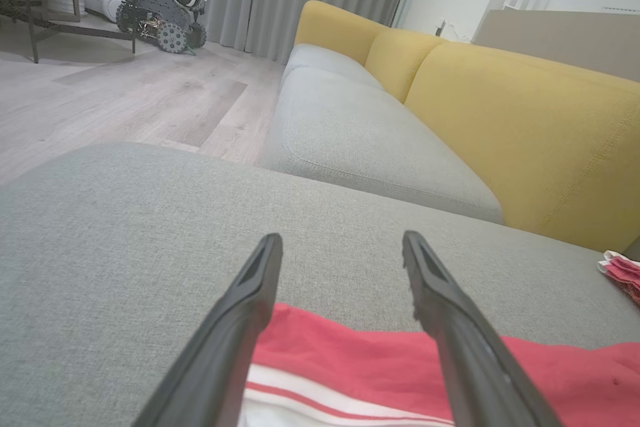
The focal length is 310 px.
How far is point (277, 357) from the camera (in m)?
0.18
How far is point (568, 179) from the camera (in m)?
0.65
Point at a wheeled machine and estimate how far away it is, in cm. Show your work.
Position in the image: (159, 8)
Edges: (115, 15), (200, 15)
Size in the image = 200 - 115 = 85 px
True size ≈ 61.3 cm
Depth = focal length · true size / size in the image = 310 · 61.3 / 85 = 223.6 cm
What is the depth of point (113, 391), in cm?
15.9
